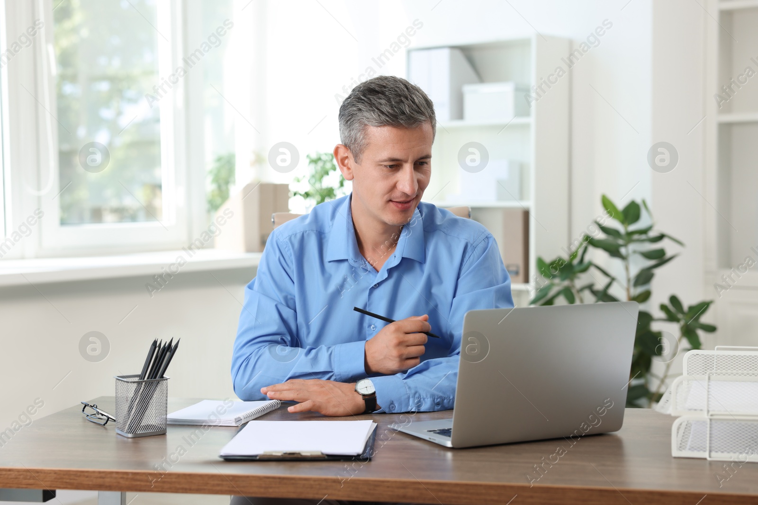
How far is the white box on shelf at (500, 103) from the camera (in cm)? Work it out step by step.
Opposite edges: (463, 102), (529, 100)
True size ≈ 31.7 cm
Size in pixels = √((529 - 463)² + (102 - 100)²) = 66 px
Focal length ≈ 720 px
Depth = focal length · true size / size in pixels = 720 · 31.7 / 66 = 345.8 cm
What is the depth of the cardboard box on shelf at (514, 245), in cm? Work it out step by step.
Opposite edges: (514, 208), (514, 282)
True size ≈ 35.4 cm
Size in pixels = 282 - 208 = 74 px
Depth = focal length · true size / size in pixels = 720 · 35.4 / 74 = 344.4 cm
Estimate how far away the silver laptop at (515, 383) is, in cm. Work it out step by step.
Opposite edges: (392, 425), (624, 408)
True size ≈ 35.8 cm
Size in pixels = √((624 - 392)² + (425 - 408)²) = 233 px
Depth = focal length · true size / size in pixels = 720 · 35.8 / 233 = 110.6 cm
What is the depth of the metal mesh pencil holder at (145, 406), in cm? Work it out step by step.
Opposite edges: (136, 374), (136, 437)
True size ≈ 10.5 cm
Size in pixels = 437 - 374 = 63 px
Depth = focal length · true size / size in pixels = 720 · 10.5 / 63 = 120.0 cm
